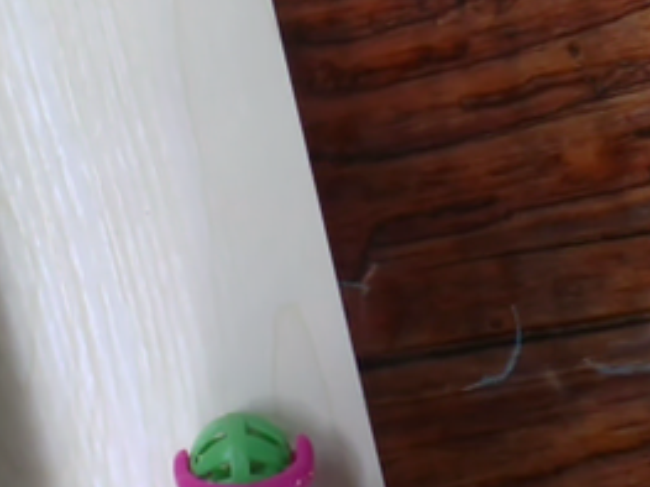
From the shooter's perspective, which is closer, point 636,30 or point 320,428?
point 320,428

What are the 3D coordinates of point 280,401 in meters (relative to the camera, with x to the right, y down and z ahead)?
(-0.012, 0.043, 0.303)

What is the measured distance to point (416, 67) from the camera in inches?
21.99

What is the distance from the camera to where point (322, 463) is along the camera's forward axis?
1.001 ft

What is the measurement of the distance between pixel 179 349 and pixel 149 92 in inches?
2.73

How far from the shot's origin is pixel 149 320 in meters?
0.30

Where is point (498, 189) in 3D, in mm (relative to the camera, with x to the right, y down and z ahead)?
(87, -27, 566)

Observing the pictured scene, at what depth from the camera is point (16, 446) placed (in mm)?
300

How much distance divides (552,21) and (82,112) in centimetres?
32.7

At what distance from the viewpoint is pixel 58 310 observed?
29.7 centimetres

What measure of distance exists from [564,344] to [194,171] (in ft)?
1.08

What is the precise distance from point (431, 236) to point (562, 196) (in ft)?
0.22

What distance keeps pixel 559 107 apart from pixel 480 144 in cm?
4.3

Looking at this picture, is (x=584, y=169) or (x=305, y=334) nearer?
(x=305, y=334)

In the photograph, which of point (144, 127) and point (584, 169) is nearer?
point (144, 127)

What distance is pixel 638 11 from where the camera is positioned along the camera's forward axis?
0.56 m

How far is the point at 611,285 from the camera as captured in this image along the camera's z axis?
0.57 metres

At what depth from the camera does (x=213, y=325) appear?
300 mm

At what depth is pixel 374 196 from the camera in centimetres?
56.4

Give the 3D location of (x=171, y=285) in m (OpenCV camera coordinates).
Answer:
(-0.041, 0.011, 0.298)

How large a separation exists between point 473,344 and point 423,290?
3.8 centimetres
